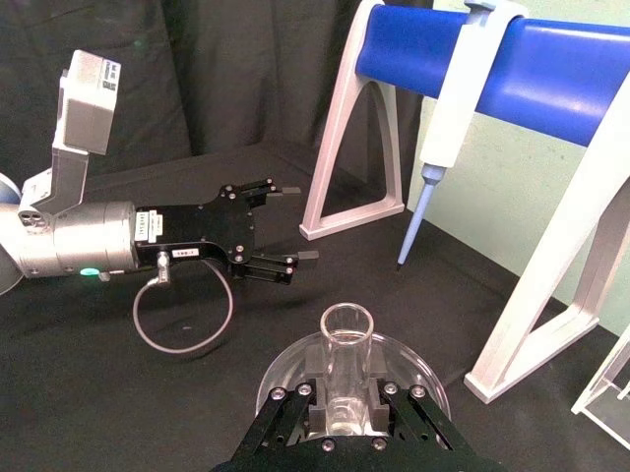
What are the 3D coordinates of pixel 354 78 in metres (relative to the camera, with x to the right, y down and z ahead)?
(0.045, -0.176, 0.428)

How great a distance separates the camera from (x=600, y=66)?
0.237 meters

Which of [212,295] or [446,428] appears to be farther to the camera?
[212,295]

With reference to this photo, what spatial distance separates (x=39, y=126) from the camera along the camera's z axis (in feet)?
1.947

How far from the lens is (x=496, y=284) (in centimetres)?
44.8

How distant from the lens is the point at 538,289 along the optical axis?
0.896 feet

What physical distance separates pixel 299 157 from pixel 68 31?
1.329ft

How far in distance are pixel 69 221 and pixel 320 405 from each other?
0.251 m

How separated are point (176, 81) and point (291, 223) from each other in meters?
0.336

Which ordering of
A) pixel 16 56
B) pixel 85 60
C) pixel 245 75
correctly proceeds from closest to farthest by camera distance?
pixel 85 60 → pixel 16 56 → pixel 245 75

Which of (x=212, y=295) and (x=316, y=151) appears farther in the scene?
(x=316, y=151)

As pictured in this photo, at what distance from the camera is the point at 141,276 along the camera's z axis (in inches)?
17.58

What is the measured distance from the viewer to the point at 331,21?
0.708m

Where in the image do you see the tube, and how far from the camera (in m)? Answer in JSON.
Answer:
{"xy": [347, 369], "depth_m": 0.140}

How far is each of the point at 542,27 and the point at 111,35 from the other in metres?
0.573

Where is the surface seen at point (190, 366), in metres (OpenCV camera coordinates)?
(-0.112, 0.117, 0.348)

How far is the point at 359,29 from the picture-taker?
40.6 cm

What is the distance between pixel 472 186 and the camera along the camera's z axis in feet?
2.712
